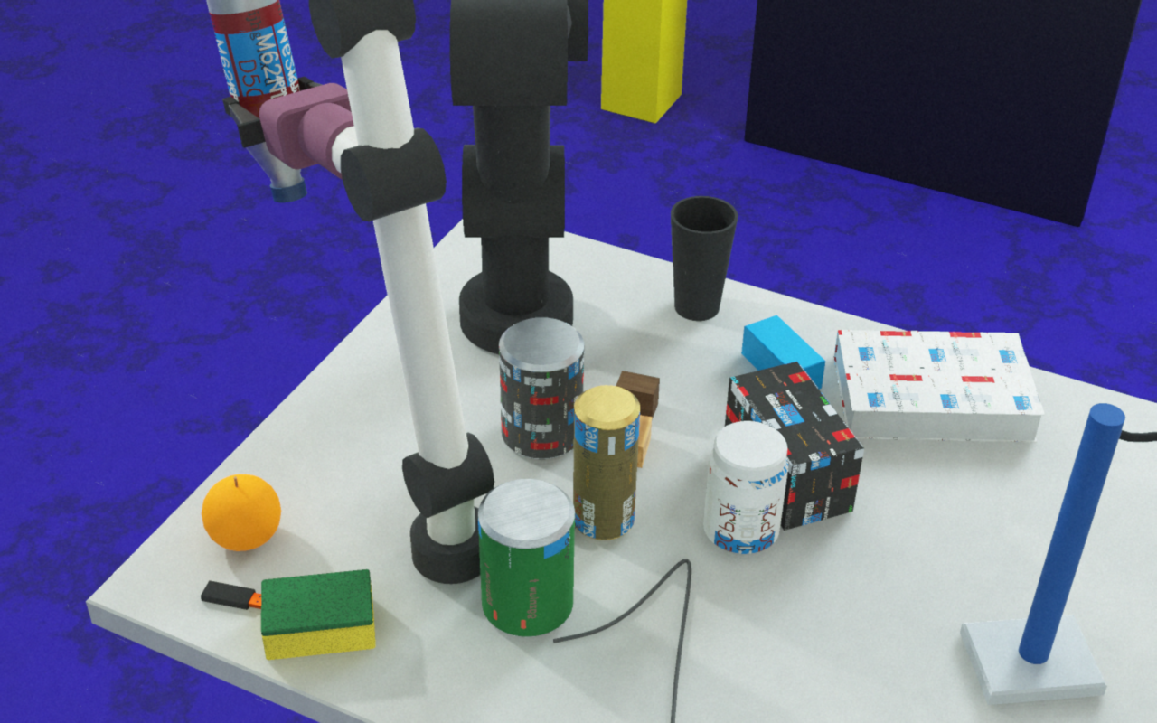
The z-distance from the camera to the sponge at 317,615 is 4 feet.
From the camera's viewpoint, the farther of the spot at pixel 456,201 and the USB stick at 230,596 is the spot at pixel 456,201.
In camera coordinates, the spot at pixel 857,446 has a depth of 4 feet.
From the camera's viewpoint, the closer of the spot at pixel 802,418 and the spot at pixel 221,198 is the spot at pixel 802,418.
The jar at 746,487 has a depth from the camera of 4 feet.
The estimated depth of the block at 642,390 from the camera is 5 feet.
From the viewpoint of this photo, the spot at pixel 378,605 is 4 feet away.
